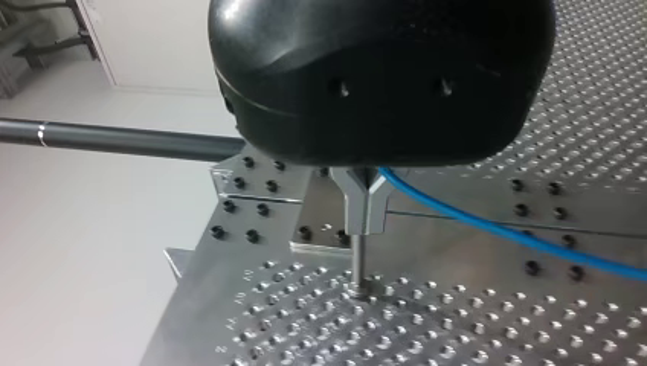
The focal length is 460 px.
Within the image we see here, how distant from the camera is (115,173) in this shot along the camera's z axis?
4.982ft

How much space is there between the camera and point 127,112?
1.756 m

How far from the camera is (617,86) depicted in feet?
1.679

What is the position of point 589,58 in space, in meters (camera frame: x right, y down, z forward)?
(0.313, -0.167, 0.559)

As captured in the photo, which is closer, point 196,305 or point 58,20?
point 196,305

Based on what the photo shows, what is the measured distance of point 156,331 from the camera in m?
0.312

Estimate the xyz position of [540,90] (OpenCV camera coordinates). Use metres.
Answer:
(0.234, -0.118, 0.513)

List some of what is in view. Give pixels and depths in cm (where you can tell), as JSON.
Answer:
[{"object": "cable", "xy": [487, 229]}, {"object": "thin post", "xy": [359, 264], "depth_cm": 30.8}]

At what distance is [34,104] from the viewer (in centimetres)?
183.2

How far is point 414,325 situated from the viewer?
30.9cm

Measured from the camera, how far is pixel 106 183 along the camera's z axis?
4.874ft

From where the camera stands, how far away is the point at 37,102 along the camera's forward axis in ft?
6.027

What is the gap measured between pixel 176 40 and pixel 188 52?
57 millimetres

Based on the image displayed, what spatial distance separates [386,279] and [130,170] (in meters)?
1.385

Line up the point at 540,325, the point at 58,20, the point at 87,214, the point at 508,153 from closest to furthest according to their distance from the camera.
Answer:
the point at 540,325, the point at 508,153, the point at 87,214, the point at 58,20

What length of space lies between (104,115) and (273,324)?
1.696 m

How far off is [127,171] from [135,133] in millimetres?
1090

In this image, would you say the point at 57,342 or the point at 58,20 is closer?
the point at 57,342
